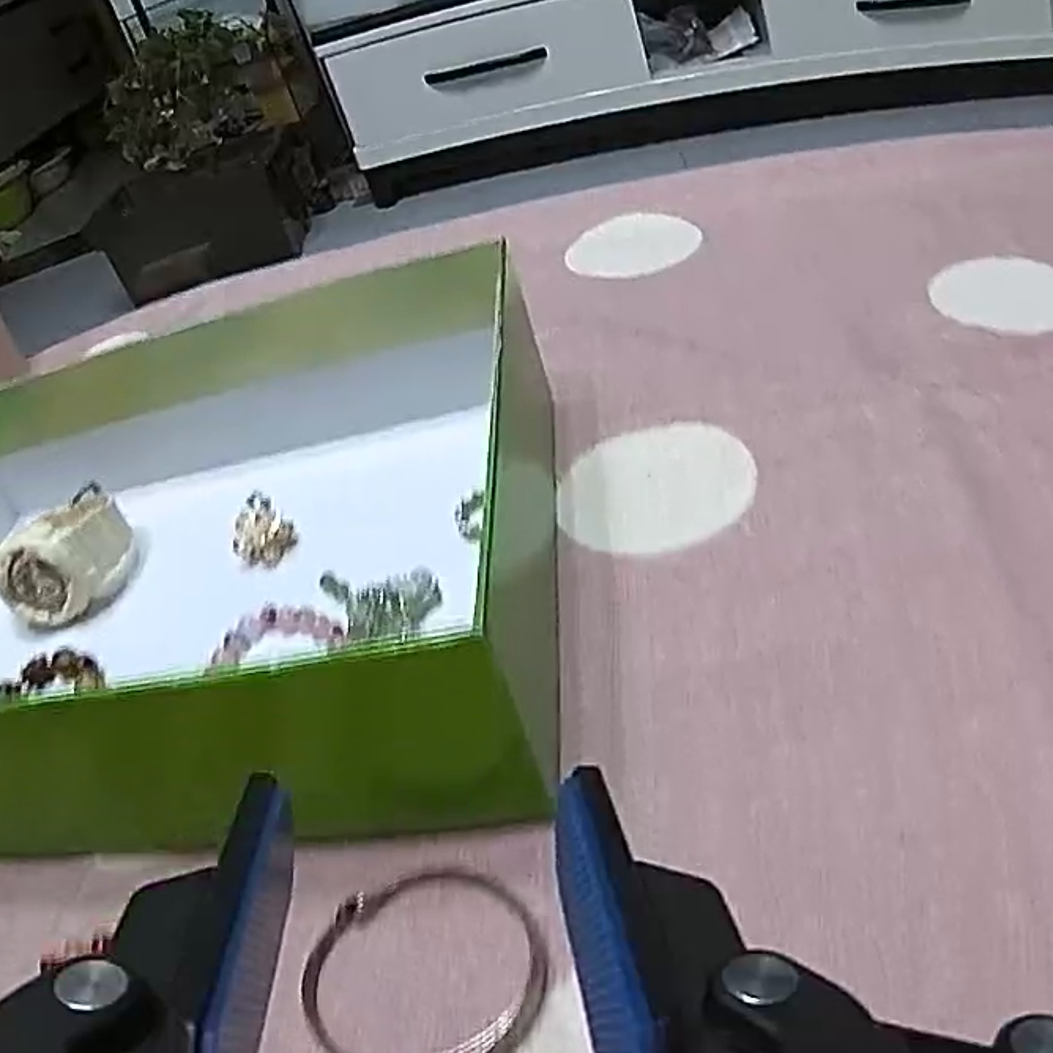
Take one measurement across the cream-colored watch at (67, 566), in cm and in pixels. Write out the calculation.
Actual size ~ 4.4 cm
Edge pixels: (35, 515), (94, 609)
Apparent size = sqrt((94 - 35)**2 + (609 - 515)**2) = 111 px
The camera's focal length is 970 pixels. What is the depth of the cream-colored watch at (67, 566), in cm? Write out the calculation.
Depth = focal length * actual size / apparent size = 970 * 4.4 / 111 = 38.5 cm
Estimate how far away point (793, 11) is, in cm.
150.1
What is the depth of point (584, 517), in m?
0.333
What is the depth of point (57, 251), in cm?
258.8
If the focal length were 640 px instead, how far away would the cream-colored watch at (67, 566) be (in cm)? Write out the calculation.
Depth = focal length * actual size / apparent size = 640 * 4.4 / 111 = 25.4 cm
